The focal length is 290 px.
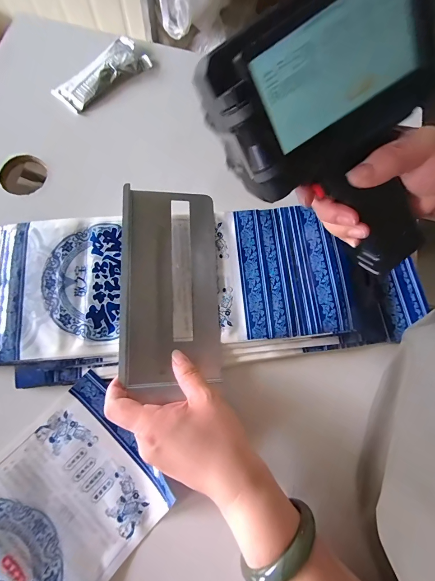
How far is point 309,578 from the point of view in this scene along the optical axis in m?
0.203

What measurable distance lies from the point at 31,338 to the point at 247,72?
0.951 ft

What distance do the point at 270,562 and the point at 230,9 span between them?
130.4 cm

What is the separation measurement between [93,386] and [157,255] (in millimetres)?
154

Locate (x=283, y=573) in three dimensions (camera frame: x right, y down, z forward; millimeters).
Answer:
(46, 198, 200)

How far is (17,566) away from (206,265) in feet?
1.038

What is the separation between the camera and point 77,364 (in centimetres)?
28.6

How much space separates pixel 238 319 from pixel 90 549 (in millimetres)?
249

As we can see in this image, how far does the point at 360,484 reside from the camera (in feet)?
0.939

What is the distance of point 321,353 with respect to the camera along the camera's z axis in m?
0.318

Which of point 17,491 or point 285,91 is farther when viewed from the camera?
point 17,491

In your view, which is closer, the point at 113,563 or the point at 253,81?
the point at 253,81

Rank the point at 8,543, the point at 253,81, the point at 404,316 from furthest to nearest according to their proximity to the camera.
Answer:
the point at 404,316
the point at 8,543
the point at 253,81

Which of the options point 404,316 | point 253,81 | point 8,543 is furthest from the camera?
point 404,316

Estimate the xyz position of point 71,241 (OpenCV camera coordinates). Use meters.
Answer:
(-0.158, -0.053, 0.310)

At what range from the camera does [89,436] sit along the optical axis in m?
0.281

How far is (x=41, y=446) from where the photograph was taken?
27.4cm

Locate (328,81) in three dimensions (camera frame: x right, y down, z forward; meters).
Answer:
(0.068, -0.127, 0.174)

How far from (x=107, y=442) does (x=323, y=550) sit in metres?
0.207

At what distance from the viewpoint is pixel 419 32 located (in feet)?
0.570

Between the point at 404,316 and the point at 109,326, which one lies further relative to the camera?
the point at 404,316

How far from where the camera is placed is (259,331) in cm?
30.6

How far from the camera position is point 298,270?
12.66 inches
